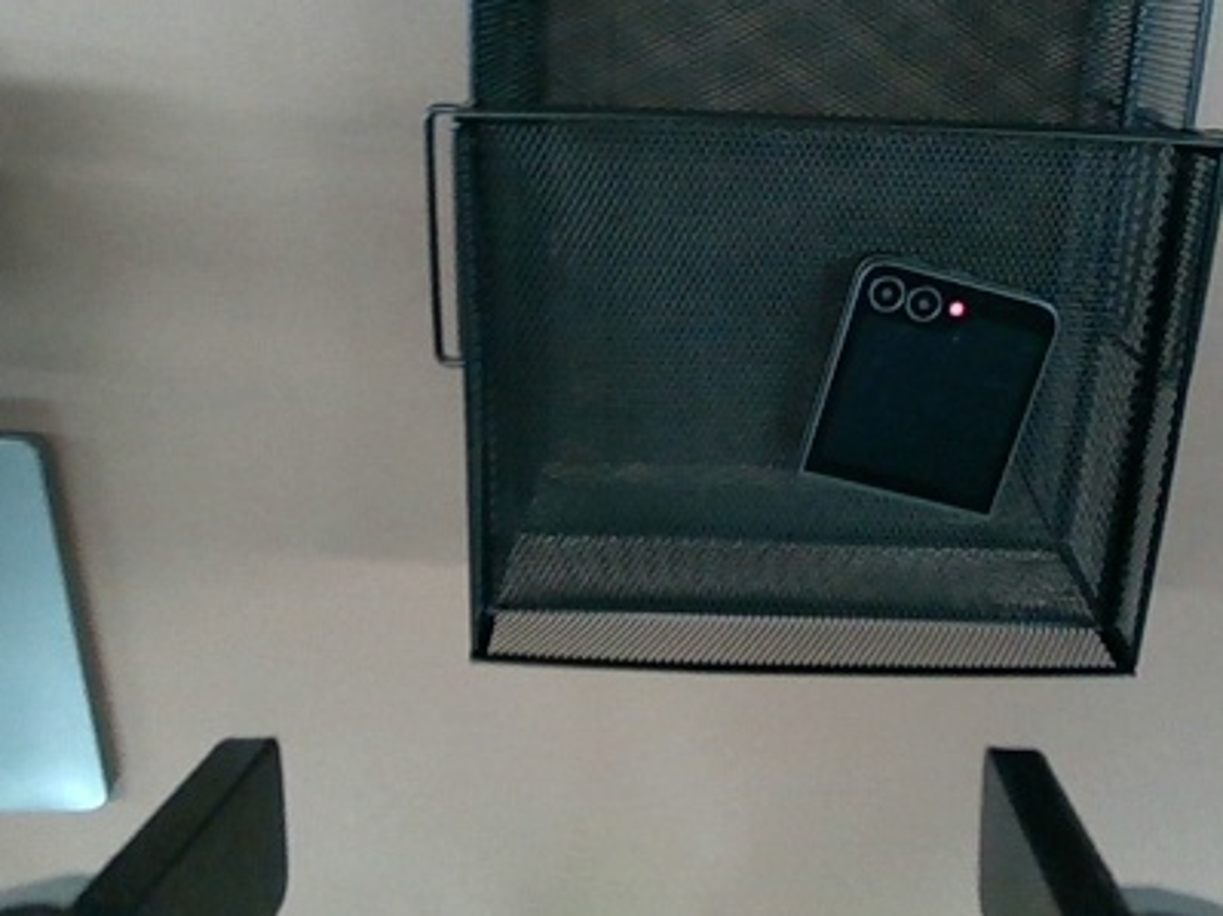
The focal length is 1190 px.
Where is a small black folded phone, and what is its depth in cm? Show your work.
Location: (927, 384)
Edges: (900, 495), (962, 280)
Span in the image = √((962 − 900)² + (495 − 280)²) = 224 px
Physical span ≈ 8.0 cm
Depth = focal length × physical span / span in the image = 1190 × 8.0 / 224 = 42.5 cm
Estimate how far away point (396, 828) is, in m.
0.637
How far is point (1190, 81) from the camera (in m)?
0.398
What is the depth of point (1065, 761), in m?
0.631
